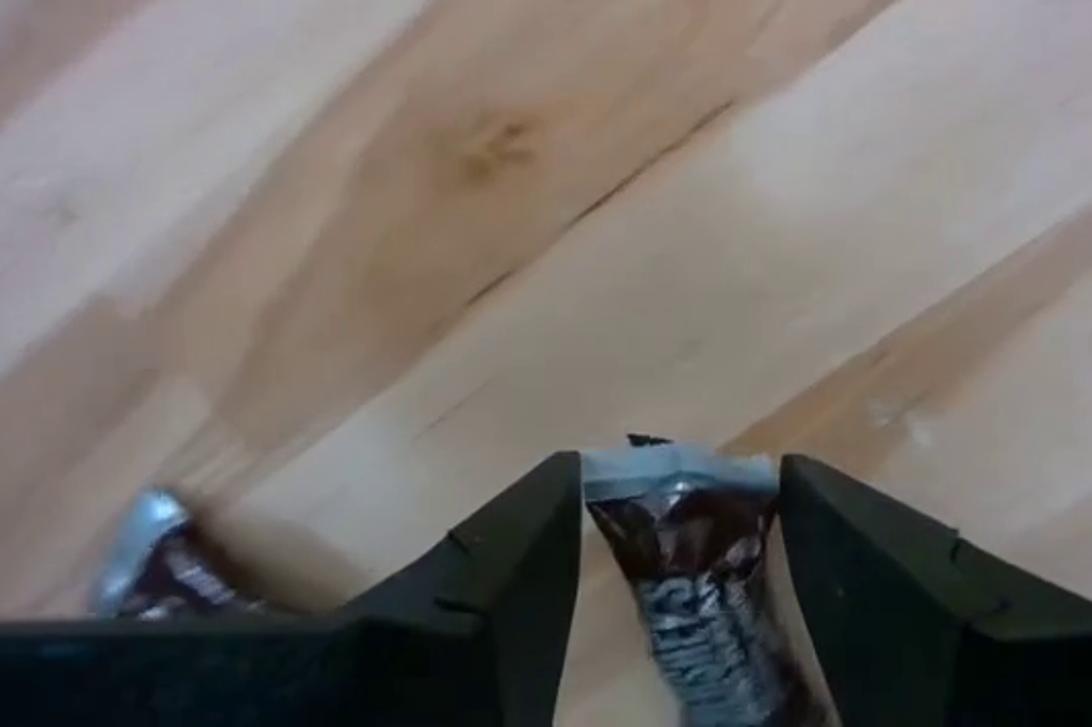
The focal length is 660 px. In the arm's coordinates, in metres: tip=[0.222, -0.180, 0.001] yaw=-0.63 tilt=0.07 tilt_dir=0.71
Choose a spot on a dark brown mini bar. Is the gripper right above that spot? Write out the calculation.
Dark brown mini bar: at (677, 554)
Spot straight below the gripper: (684, 481)
Offset right in the image ~ -0.001 m
Offset up in the image ~ -0.008 m
Image right, in the arm's axes = (cos(yaw), sin(yaw)) = (cos(-0.63), sin(-0.63)) = (0.808, -0.589)
Image up, in the arm's axes = (-sin(yaw), cos(yaw)) = (0.589, 0.808)
Move = offset right * image right + offset up * image up = -0.001 * (0.808, -0.589) + (-0.008) * (0.589, 0.808) = (-0.006, -0.006) m
Goal = tip + move = (0.222, -0.180) + (-0.006, -0.006) = (0.216, -0.186) m
Distance to move = sqrt((-0.006)**2 + (-0.006)**2) = 0.008 m
Lined up (within 0.02 m)? 0.008 < 0.02, so yes
